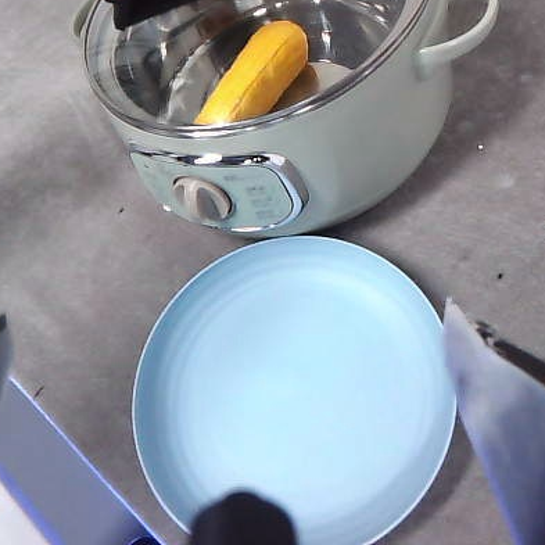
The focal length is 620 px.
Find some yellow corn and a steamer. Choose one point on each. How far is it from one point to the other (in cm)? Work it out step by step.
Yellow corn: pixel (257, 71), depth ≈ 44.7 cm
Steamer: pixel (333, 171), depth ≈ 38.3 cm
Gap in the image plane ≈ 8.7 cm
Depth gap = 44.7 − 38.3 = 6.4 cm
Total distance = √(gap in the image plane² + depth gap²) = √(8.7² + 6.4²) = 10.8 cm
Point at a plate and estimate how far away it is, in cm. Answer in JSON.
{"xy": [298, 380], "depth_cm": 39.5}
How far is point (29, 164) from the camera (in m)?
0.599
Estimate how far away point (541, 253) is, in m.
0.396
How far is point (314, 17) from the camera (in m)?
0.509
